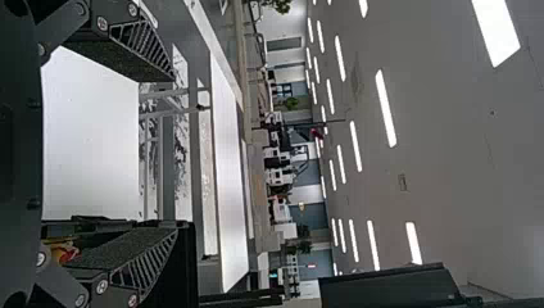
The distance from the camera to the toolbox at pixel [186, 263] is 53 centimeters.
The image puts the spot at pixel [148, 168] at a depth of 202 centimeters.
Going straight from the toolbox at pixel [186, 263] to the spot at pixel [148, 168] covers 168 centimeters.
By my estimate, the spot at pixel [180, 140] is 275 centimeters from the camera.
The camera's distance to the spot at pixel [399, 63] comes out to 377 centimeters.
